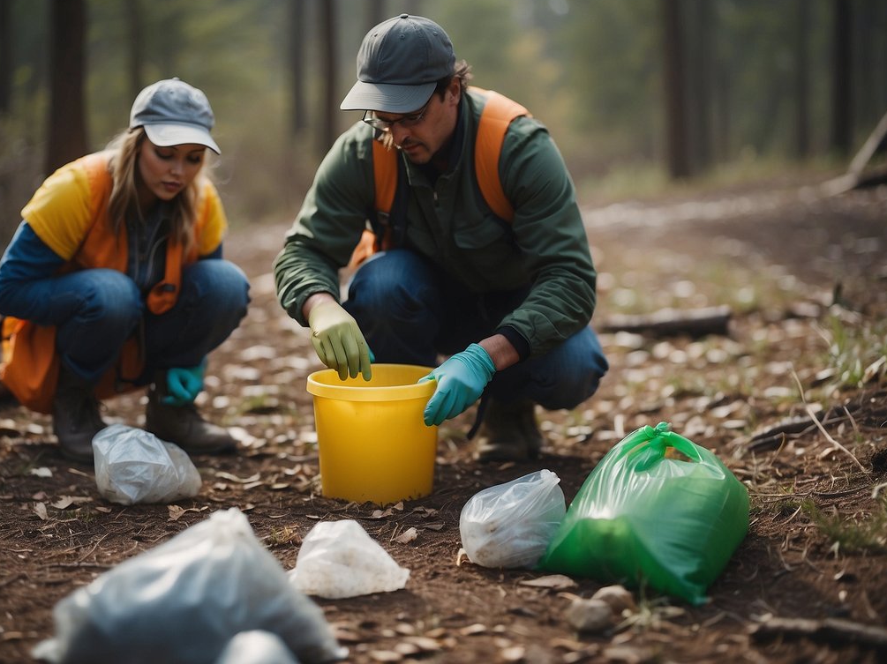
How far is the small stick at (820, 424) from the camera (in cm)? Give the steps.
Edge pixels: (791, 371), (862, 472)
Real size ≈ 37.6 cm
Size in the image = sqrt((862 - 791)^2 + (472 - 371)^2) = 123 px
Focal length ≈ 860 px
Depth = focal length * real size / size in the image = 860 * 37.6 / 123 = 262.9 cm
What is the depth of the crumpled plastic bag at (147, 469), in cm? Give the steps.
Edge pixels: (94, 477), (201, 477)
Real size ≈ 31.2 cm
Size in the image = 201 - 94 = 107 px
Depth = focal length * real size / size in the image = 860 * 31.2 / 107 = 250.8 cm
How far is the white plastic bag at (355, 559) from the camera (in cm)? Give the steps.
Edge pixels: (289, 579), (409, 570)
Real size ≈ 26.7 cm
Size in the image = sqrt((409 - 289)^2 + (579 - 570)^2) = 120 px
Depth = focal length * real size / size in the image = 860 * 26.7 / 120 = 191.3 cm
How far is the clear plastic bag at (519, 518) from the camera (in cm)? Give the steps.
Edge pixels: (459, 518), (563, 518)
Real size ≈ 25.2 cm
Size in the image = 563 - 459 = 104 px
Depth = focal length * real size / size in the image = 860 * 25.2 / 104 = 208.4 cm
